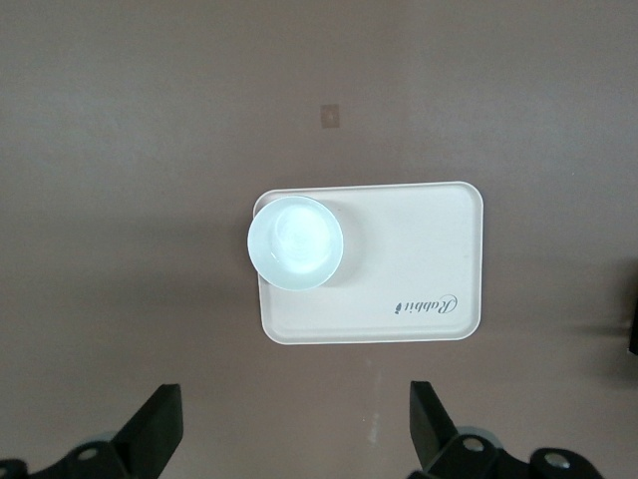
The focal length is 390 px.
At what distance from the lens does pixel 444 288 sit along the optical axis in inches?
21.15

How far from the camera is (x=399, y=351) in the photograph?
558 mm

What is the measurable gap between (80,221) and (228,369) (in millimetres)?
303

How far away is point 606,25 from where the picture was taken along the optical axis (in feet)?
1.549

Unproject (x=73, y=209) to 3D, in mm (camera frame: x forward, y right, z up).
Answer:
(545, -354, 49)

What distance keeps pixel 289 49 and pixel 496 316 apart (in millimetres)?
459

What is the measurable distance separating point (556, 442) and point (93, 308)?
2.354 ft

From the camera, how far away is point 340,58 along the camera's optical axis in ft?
1.622

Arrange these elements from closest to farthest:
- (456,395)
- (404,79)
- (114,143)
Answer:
1. (404,79)
2. (114,143)
3. (456,395)

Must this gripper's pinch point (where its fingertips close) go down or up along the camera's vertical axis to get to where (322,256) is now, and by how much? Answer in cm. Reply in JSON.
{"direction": "up", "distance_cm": 4.5}

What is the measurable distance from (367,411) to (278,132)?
0.423m

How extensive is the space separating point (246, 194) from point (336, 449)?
1.339 feet

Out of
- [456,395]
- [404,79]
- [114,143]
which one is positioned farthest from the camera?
[456,395]

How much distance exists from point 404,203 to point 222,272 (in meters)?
0.271

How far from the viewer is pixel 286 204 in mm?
492

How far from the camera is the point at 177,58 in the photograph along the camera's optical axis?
504 millimetres

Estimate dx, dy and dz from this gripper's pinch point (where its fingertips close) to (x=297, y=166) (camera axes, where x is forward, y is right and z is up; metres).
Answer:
(0.356, -0.023, 0.167)

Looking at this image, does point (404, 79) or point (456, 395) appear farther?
point (456, 395)

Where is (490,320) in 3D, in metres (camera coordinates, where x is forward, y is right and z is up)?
(0.544, 0.239, -0.109)

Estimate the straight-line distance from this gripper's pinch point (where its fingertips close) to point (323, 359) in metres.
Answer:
0.416

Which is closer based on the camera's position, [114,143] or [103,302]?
[114,143]

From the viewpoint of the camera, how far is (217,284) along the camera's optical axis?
1.818 ft

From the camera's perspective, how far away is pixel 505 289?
535mm

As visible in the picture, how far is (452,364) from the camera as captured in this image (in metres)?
0.557

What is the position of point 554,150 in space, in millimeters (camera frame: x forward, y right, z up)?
(500, 304, 122)

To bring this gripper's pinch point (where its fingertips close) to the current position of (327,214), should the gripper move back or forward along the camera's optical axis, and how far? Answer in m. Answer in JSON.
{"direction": "forward", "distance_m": 0.326}

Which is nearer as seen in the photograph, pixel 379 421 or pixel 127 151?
pixel 127 151
